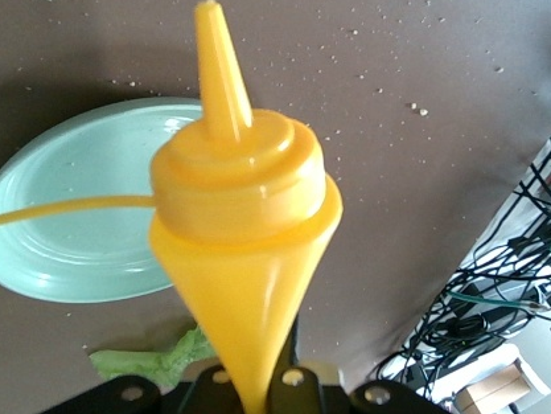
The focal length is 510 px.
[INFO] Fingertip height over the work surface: 17.8 centimetres
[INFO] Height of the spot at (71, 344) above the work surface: 0.0 centimetres
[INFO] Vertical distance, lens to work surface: 23.4 centimetres
